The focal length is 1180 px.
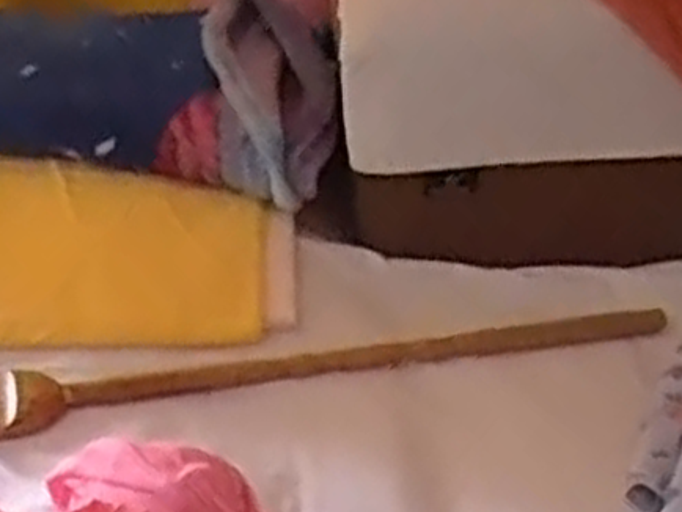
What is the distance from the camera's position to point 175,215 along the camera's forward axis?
77.7 cm

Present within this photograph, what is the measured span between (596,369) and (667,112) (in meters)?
0.188

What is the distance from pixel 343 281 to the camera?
78.4 centimetres

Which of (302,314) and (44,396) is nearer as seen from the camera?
(44,396)

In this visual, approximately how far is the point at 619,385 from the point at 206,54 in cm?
38.2

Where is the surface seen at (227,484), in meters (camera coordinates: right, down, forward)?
(-0.059, 0.118, 0.602)

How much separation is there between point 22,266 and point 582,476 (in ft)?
1.199

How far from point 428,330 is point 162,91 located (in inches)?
10.62

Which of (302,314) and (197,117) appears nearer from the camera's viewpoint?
(302,314)

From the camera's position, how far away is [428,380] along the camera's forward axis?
72.8cm

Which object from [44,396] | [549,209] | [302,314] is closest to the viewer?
[44,396]

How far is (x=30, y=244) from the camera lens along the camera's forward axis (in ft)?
2.449

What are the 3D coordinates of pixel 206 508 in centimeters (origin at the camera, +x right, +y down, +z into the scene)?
(-6.6, 12.5, 57.7)

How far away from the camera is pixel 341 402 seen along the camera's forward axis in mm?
709

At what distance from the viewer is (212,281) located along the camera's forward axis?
734 mm

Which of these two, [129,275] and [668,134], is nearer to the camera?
[129,275]

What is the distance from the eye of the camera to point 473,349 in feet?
2.466

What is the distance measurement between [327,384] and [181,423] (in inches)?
3.66

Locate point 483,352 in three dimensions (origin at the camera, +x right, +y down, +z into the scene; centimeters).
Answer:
(9.0, 6.2, 75.1)

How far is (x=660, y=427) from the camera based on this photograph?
26.77 inches

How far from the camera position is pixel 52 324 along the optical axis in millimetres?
714

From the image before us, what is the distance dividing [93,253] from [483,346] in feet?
0.835

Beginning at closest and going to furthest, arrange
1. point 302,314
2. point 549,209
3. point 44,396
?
1. point 44,396
2. point 302,314
3. point 549,209
